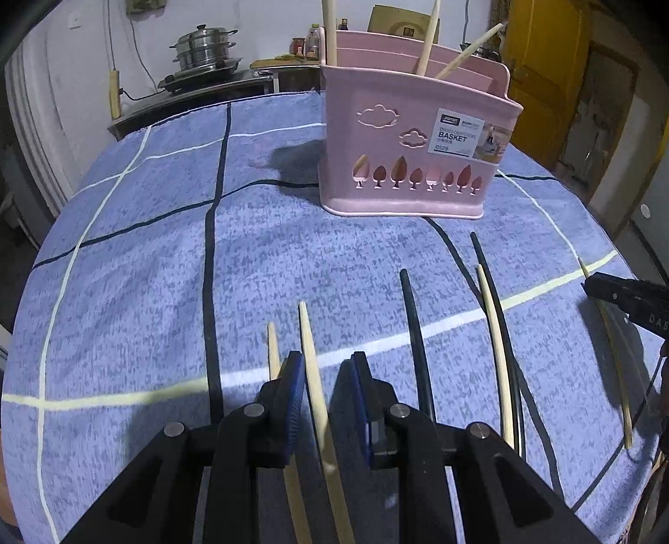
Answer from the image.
Distance of the spot at <288, 177> from the lens in centimeters? Just the number.
22.6
Camera distance of the spot at <193, 177> in centimeters? Just the number.
23.2
Guess how far the spot at <492, 131> is from the lens. I need it in centimeters. Just the number.
14.7
does the spot at <206, 96> exceed 35 centimetres in distance from the camera
Yep
The spot at <186, 214> to the spot at <492, 131>, how far in centimeters? Just the number.
24.3
The spot at <186, 214> — depth in centimeters? Just the number.
18.9
